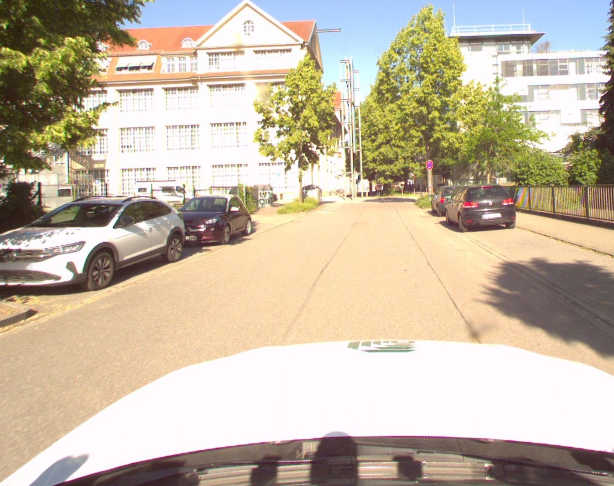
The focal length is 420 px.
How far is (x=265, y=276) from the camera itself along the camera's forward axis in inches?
307

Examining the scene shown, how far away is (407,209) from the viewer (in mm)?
25042

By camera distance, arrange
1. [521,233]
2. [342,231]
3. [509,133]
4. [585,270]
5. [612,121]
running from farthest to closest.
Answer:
[509,133] > [612,121] > [342,231] > [521,233] > [585,270]

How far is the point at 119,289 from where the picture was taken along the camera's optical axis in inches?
314

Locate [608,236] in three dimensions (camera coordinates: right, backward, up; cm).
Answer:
(720, -898, 8)

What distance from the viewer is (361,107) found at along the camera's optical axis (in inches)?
2118

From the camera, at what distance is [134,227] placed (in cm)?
881

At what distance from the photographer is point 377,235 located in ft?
42.8

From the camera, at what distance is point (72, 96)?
7.20 metres

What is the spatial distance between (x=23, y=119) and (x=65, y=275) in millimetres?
2394

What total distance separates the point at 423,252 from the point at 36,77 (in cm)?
762

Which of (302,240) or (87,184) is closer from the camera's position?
(302,240)

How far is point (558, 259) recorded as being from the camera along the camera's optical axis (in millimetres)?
7323

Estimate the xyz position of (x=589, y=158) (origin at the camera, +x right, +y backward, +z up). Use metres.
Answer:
(13.09, -17.07, 3.71)

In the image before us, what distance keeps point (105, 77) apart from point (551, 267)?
8.01m

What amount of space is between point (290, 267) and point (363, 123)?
142 ft

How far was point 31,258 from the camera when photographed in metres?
7.32

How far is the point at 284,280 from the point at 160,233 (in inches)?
148

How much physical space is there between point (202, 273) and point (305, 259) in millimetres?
2084

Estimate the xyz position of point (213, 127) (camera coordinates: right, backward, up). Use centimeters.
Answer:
(-1151, -5424, 1463)

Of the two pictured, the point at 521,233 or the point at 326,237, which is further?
the point at 326,237

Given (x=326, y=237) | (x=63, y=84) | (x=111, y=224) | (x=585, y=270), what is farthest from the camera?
(x=326, y=237)

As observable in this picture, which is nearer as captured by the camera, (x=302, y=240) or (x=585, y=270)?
(x=585, y=270)
